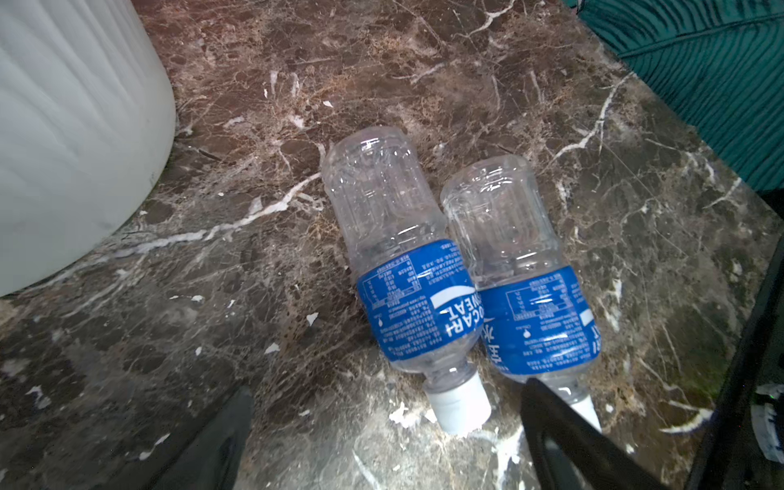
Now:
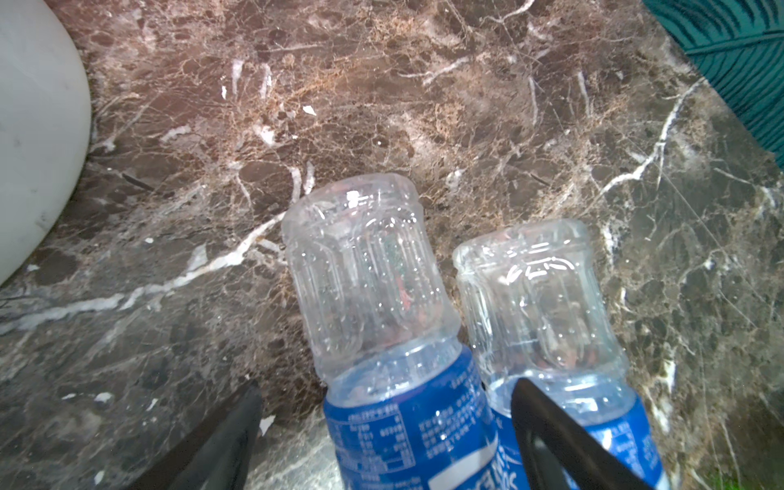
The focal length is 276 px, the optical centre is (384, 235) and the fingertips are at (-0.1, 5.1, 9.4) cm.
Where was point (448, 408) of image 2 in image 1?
[440, 258]
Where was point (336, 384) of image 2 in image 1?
[366, 260]
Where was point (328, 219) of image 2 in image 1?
[353, 155]
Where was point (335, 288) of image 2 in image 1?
[362, 197]
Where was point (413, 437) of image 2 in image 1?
[419, 273]
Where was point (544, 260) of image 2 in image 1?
[499, 180]
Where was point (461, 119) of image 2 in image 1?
[441, 107]
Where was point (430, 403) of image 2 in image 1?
[429, 253]
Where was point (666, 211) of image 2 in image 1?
[608, 170]
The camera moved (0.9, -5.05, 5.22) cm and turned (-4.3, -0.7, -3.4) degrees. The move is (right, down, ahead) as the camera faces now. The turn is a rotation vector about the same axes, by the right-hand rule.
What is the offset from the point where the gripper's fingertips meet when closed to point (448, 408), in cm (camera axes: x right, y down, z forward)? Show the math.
Same point in image 1: (440, 258)
Lens distortion: small
With the camera's turn undone = (440, 258) rotated by (4.3, 0.7, 3.4) degrees = (442, 241)
Shift in y = 241 - 408 = -167 px
Pixels from centre = 241 - 235 = 6 px
Depth = (focal length * move down - pixels from centre * move ahead) / shift = (276 * (-5.05) - 6 * 5.22) / (-167) = (-1393.8 - 31.32) / (-167) = -1425.12 / (-167) = 8.5 cm
Right of the camera: about 2.0 cm
Down from the camera: about 5.0 cm
Offset = (right, down, depth) - fingertips = (2.0, 5.0, 8.5) - (-0.1, 5.1, 9.4) = (2.1, -0.1, -0.9) cm
Between the fingers? maybe
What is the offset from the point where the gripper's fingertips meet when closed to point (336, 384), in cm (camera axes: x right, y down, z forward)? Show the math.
Same point in image 1: (366, 260)
Lens distortion: small
With the camera's turn undone = (366, 260) rotated by (4.3, 0.7, 3.4) degrees = (369, 238)
Shift in y = 238 - 384 = -146 px
Pixels from centre = 238 - 235 = 3 px
Depth = (focal length * move down - pixels from centre * move ahead) / shift = (276 * (-5.05) - 3 * 5.22) / (-146) = (-1393.8 - 15.66) / (-146) = -1409.46 / (-146) = 9.7 cm
Right of the camera: about -1.7 cm
Down from the camera: about 4.9 cm
Offset = (right, down, depth) - fingertips = (-1.7, 4.9, 9.7) - (-0.1, 5.1, 9.4) = (-1.6, -0.2, 0.3) cm
Between the fingers? yes
